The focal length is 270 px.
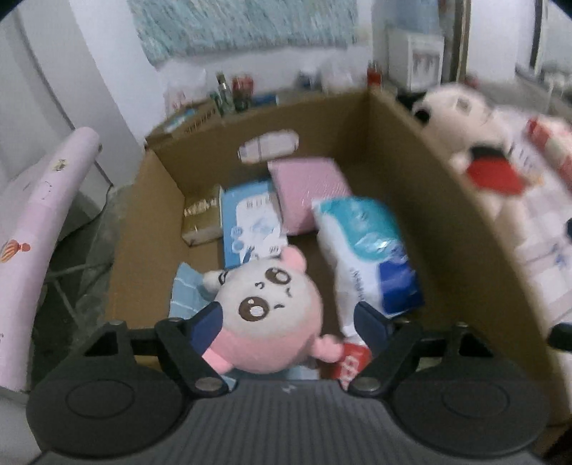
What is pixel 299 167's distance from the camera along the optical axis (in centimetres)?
30.8

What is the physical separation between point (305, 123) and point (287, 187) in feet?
0.276

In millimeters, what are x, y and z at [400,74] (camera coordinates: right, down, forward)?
(682, -1028, 1260)

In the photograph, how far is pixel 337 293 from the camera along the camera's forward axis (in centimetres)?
20.4

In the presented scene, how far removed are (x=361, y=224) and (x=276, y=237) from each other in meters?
0.092

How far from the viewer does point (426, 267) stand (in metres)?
0.237

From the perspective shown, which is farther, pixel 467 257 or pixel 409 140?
pixel 409 140

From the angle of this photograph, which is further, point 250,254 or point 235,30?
point 235,30

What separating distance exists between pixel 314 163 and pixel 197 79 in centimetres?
137.8

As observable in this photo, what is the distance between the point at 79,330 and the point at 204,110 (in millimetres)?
1091

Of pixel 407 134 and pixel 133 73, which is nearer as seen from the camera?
pixel 407 134

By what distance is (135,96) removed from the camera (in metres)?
1.003

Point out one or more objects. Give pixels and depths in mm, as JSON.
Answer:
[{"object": "pink pack", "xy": [307, 193], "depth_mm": 284}, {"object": "red toothpaste tube", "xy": [351, 361], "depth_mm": 189}, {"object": "blue wipes pack", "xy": [368, 250], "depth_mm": 206}, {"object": "round pink-and-white plush", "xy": [272, 308], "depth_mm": 171}, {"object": "pale blue pack", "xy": [250, 222], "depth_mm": 290}, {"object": "open cardboard box", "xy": [428, 215], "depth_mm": 218}]

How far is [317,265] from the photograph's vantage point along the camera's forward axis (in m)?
0.263

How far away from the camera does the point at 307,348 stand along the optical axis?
180 millimetres

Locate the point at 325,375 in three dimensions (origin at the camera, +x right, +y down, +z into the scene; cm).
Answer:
(3.2, 11.3, 20.5)

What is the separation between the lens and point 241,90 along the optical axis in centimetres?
139.1

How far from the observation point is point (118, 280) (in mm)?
171
